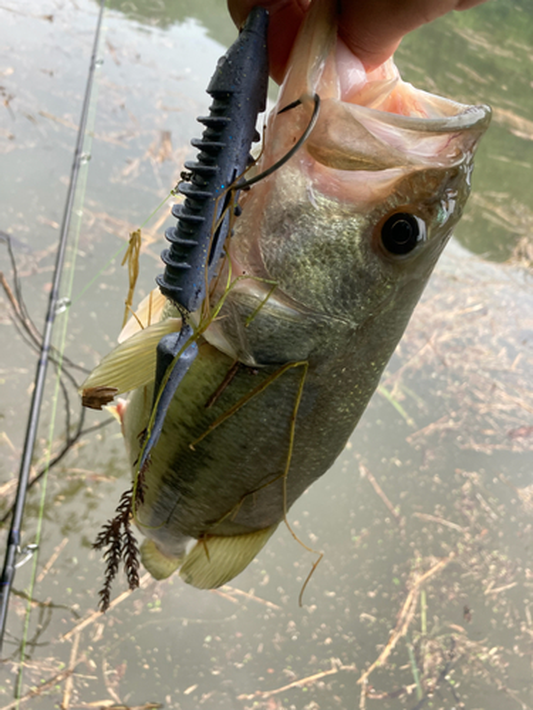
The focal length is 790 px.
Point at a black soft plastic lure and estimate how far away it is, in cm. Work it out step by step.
Pixel: (208, 199)
Opposite edges: (144, 463), (259, 7)
Apparent size = sqrt((259 - 144)^2 + (463 - 7)^2) = 470 px
Physical size ≈ 12.0 cm
Distance = focal length * physical size / apparent size = 790 * 12.0 / 470 = 20.2 cm
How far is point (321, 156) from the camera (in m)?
0.217
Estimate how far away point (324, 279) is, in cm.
22.9
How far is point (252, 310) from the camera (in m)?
0.231
